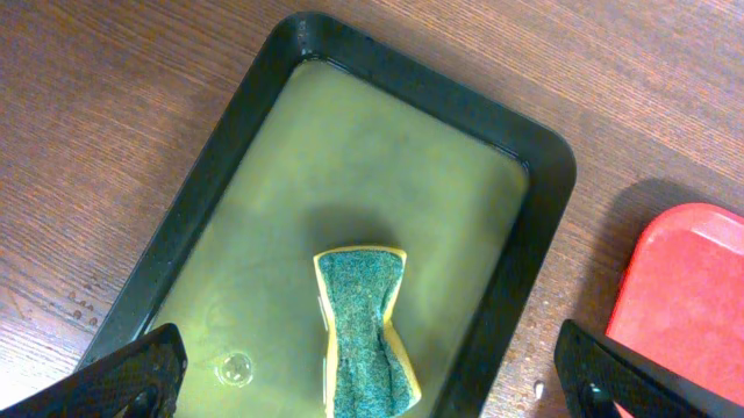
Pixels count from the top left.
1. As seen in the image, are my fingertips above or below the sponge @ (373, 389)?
above
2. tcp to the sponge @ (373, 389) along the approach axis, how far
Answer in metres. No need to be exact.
0.06 metres
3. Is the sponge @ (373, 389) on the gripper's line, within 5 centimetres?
no
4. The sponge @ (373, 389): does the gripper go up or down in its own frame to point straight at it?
down
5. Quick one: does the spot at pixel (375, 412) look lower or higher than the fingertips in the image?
lower
